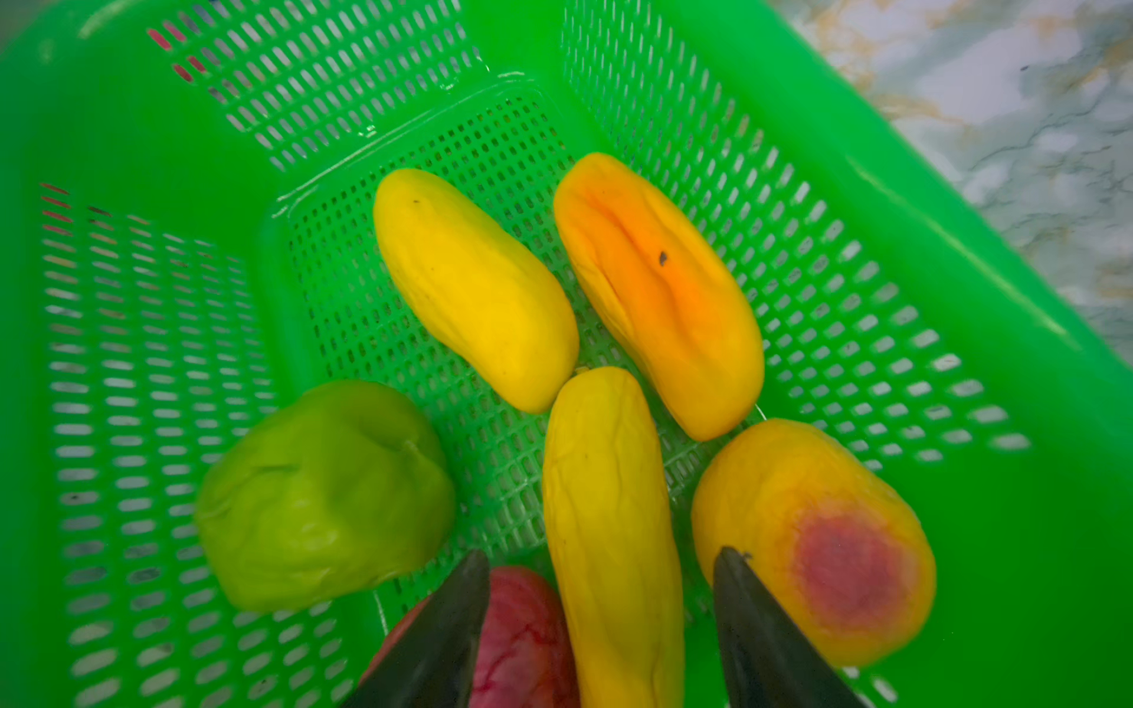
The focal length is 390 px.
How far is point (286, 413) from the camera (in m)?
0.13
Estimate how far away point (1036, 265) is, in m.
0.19
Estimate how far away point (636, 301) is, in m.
0.15
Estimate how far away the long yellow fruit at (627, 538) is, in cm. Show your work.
Actual span ≈ 4.2 cm
Opposite edges: (549, 551), (673, 532)
Apparent span = √((673 − 549)² + (551 − 532)²) = 125 px
Depth = focal length × actual span ÷ apparent span = 390 × 4.2 ÷ 125 = 13.1 cm
